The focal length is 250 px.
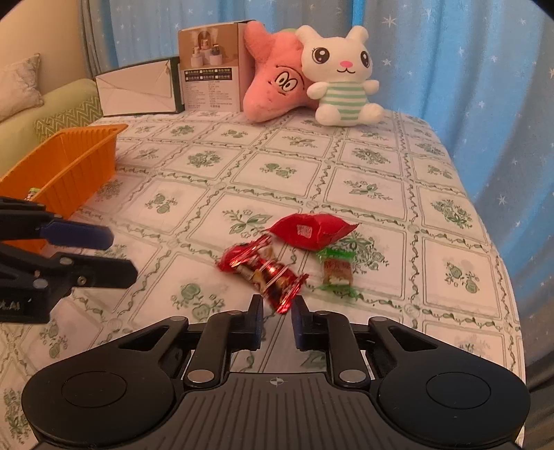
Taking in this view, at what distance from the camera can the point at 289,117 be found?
41.8 cm

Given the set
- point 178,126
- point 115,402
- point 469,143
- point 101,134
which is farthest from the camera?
point 469,143

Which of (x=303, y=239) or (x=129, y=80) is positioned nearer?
(x=303, y=239)

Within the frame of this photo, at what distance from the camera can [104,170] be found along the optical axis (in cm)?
27.8

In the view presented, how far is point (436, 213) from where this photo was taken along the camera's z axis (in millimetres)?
237

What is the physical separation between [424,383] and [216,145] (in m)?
0.35

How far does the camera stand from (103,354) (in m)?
0.06

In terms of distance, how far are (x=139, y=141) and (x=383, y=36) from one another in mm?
536

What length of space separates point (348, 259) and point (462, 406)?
0.15m

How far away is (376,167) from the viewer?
29.9 centimetres

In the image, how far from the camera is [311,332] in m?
0.09

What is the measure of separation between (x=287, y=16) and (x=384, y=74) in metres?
0.31

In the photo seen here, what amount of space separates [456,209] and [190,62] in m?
0.51

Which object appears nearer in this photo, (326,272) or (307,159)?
(326,272)

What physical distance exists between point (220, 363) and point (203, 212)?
0.647 feet

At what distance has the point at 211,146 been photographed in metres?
0.34

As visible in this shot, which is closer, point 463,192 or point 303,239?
point 303,239

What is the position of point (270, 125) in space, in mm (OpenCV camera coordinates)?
(-9, -182, 388)

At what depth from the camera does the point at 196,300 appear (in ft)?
0.58

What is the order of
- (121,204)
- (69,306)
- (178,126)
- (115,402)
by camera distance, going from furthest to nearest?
(178,126) > (121,204) > (69,306) > (115,402)

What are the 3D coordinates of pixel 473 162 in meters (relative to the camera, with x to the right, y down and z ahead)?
(0.504, -0.196, 0.498)

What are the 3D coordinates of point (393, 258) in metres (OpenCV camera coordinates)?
(0.099, 0.016, 0.202)

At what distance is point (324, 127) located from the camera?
38.7cm
